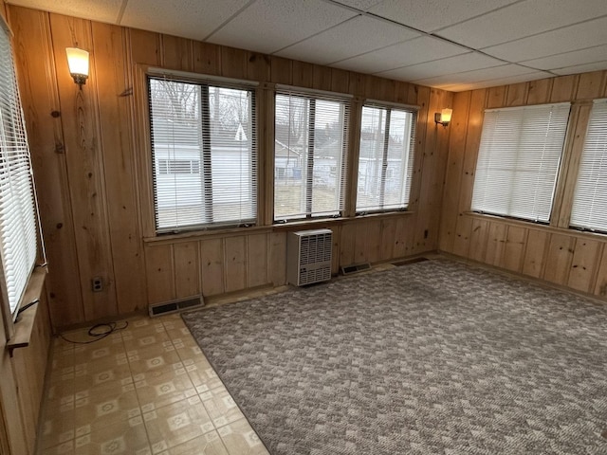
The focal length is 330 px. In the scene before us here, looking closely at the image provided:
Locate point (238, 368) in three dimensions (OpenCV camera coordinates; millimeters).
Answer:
(-461, 1000, 2367)

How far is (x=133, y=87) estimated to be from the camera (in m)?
2.72

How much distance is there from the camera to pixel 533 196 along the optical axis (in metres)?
4.17

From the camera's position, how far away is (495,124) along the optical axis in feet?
14.6

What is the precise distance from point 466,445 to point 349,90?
3486 millimetres

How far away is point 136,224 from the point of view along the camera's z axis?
293cm

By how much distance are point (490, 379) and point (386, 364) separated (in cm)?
71

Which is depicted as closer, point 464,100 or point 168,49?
point 168,49

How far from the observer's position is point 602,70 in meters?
3.48

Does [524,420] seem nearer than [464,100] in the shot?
Yes

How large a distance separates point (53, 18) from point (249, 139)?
169cm

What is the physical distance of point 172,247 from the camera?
3.14 meters

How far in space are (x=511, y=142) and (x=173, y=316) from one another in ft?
14.8

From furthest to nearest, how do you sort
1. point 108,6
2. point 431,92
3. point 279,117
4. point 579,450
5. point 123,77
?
1. point 431,92
2. point 279,117
3. point 123,77
4. point 108,6
5. point 579,450

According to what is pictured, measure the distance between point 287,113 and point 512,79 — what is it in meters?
2.76

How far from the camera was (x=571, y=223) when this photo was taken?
3869 millimetres

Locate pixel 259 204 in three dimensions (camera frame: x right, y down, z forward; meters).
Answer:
(-0.47, -0.25, 3.52)

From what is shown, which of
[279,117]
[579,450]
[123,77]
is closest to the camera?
[579,450]

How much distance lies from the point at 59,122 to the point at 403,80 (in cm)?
371

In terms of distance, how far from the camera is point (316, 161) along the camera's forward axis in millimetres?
3820

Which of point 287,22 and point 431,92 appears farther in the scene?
point 431,92

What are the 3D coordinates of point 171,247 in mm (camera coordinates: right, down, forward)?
(-1243, 192, 3135)

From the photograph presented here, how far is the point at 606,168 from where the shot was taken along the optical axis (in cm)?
355
